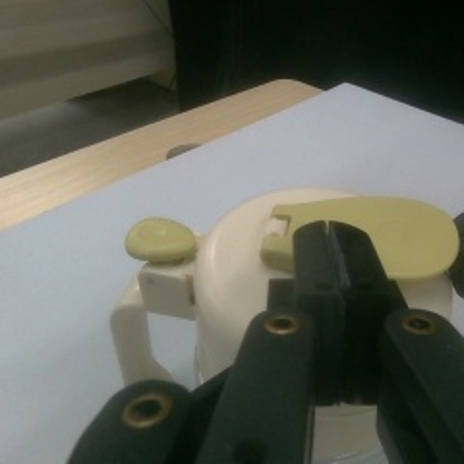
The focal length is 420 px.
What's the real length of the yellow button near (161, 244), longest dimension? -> 2.1 centimeters
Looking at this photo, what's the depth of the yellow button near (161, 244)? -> 13.1 centimeters
